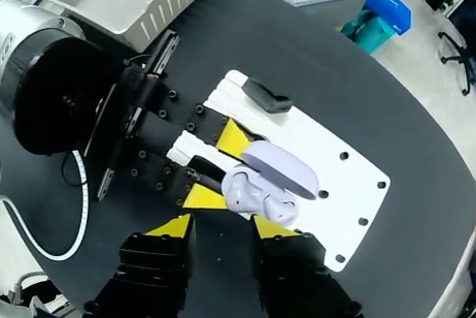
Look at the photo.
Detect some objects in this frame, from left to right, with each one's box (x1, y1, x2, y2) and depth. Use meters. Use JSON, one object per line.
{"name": "white plastic board", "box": [205, 70, 390, 272], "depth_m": 0.256}
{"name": "teal container", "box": [355, 17, 396, 54], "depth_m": 0.875}

